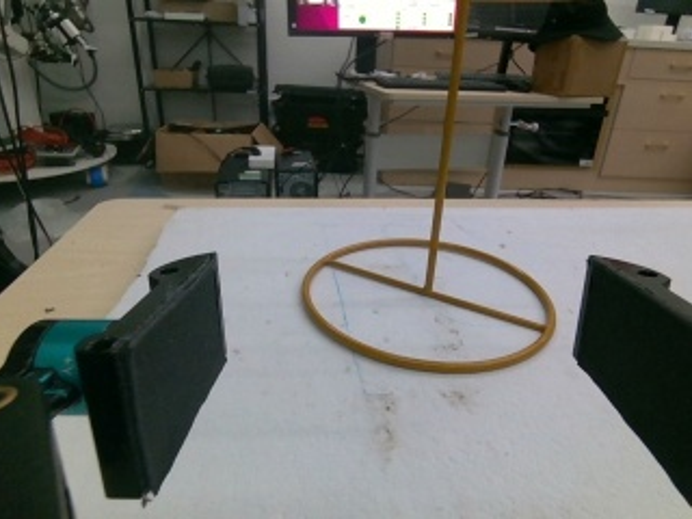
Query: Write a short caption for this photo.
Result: A brownish-yellow stand with a round ring base stands between two black gripper fingers.
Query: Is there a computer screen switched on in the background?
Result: Yes, one is on.
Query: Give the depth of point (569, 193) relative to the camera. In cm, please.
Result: About 285 cm from the camera.
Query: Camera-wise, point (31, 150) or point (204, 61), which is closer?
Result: Closer: point (31, 150)
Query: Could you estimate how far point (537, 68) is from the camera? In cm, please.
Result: Approximately 160 cm.
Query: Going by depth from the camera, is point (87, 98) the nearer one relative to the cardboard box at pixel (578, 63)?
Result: No
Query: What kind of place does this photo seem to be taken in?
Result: It looks like a cluttered lab or workshop with shelves, drawers and electronic equipment.
